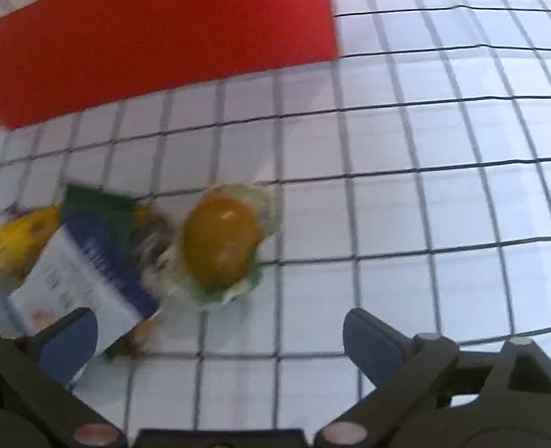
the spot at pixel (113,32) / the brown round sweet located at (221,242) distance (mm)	147
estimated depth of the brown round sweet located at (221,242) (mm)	198
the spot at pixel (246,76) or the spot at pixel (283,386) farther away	spot at pixel (246,76)
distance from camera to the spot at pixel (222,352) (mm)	198
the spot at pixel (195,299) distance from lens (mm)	202
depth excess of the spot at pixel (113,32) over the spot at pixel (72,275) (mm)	40
